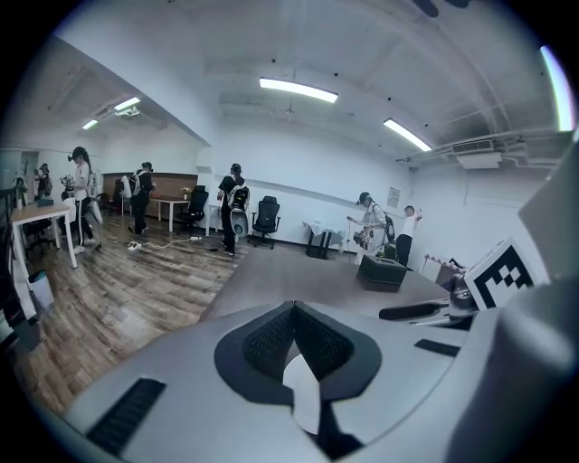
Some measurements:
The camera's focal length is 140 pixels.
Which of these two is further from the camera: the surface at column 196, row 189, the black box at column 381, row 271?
the surface at column 196, row 189

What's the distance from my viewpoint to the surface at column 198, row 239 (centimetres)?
263.1 centimetres

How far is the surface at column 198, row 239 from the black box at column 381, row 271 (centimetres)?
319.3 centimetres

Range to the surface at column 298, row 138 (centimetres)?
299.5 centimetres

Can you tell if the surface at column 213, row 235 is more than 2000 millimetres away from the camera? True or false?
true

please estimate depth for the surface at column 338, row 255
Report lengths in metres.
3.546 metres

